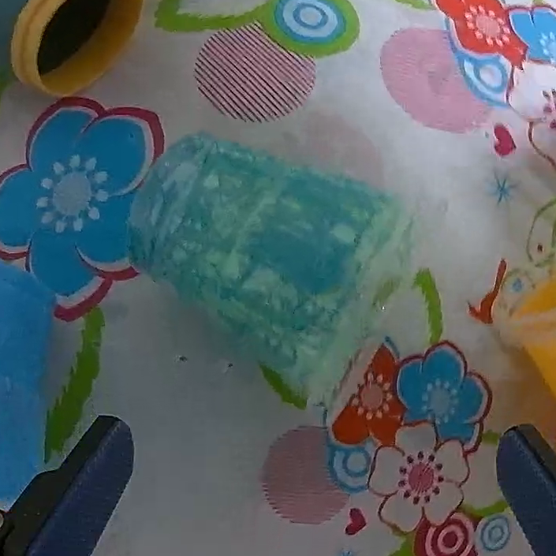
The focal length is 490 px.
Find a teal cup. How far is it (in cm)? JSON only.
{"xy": [264, 259], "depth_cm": 12.1}
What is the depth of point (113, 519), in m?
0.15
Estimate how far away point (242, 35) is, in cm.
20.5
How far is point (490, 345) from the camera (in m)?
0.19
